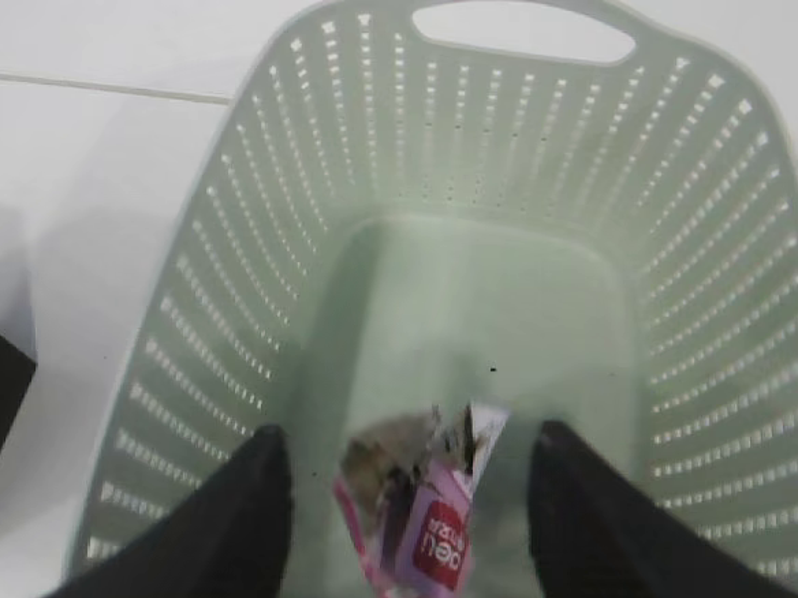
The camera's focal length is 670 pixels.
To bring the tool in line with the basket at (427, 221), nudge it right.
The forward offset of the basket from the gripper's fingertips along the gripper's axis is 16.0 cm.
